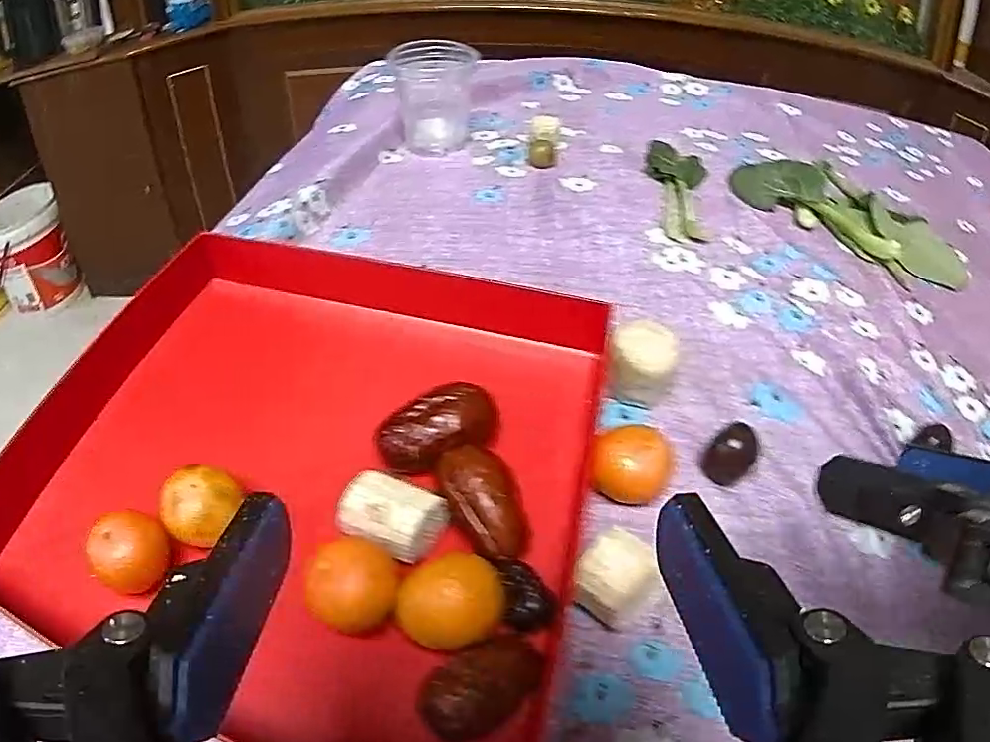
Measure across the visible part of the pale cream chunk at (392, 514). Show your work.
Actual size ≈ 3.8 cm
Opposite edges: (344, 491), (438, 537)
Size in pixels = √((438 - 344)² + (537 - 491)²) = 105 px
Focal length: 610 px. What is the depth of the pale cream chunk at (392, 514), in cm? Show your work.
Distance from the camera = focal length × actual size / size in pixels = 610 × 3.8 / 105 = 22.1 cm
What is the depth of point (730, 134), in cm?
55.8
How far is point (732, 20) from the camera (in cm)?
115.4
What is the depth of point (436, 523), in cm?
21.8
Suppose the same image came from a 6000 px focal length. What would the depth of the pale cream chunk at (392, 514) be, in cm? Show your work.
Distance from the camera = focal length × actual size / size in pixels = 6000 × 3.8 / 105 = 217.1 cm
